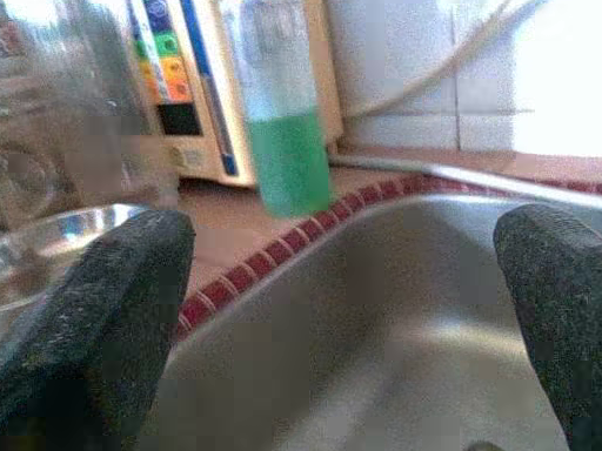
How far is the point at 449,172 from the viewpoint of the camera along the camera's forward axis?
15.52 inches

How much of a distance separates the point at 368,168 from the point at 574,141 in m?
0.18

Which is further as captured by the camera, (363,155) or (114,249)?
(363,155)

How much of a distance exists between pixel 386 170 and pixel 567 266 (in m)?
0.38

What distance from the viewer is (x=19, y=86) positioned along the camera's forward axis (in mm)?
415

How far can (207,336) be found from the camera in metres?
0.29

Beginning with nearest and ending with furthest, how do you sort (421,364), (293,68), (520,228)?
(520,228) < (293,68) < (421,364)

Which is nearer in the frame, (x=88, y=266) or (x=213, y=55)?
(x=88, y=266)

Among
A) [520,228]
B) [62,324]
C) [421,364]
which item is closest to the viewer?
[62,324]

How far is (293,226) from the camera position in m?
0.37

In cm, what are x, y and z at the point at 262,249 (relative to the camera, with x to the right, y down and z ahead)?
(-2.7, 1.7, 34.0)

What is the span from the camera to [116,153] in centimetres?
45.1

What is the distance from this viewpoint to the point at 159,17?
0.39m

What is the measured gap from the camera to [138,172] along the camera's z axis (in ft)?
1.47

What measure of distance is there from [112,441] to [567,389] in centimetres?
6.9

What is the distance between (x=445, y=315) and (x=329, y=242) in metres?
0.13

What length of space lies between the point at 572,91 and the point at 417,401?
283 mm

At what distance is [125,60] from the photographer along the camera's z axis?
41.5cm

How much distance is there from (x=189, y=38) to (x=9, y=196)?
8.70 inches

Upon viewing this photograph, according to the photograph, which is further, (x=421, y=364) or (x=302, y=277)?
(x=421, y=364)

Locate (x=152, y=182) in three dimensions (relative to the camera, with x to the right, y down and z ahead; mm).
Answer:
(-140, -41, 445)

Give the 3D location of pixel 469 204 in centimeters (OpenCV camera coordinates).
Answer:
(13.7, -1.7, 37.8)

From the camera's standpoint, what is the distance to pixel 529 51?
15.11 inches
